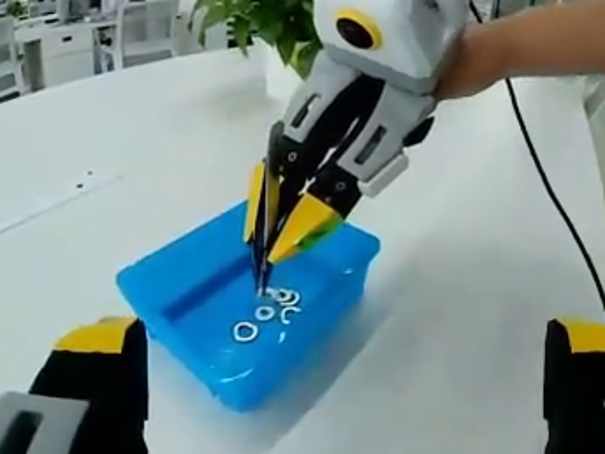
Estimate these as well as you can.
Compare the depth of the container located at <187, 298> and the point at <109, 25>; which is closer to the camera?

the container located at <187, 298>

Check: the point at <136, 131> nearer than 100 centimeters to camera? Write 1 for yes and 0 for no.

1

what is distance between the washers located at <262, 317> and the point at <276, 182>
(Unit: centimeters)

11.6 centimeters

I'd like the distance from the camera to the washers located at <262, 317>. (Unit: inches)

11.1 inches

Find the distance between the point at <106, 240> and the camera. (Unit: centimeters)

34.6 centimeters

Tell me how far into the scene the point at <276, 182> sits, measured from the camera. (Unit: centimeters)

22.3 centimeters

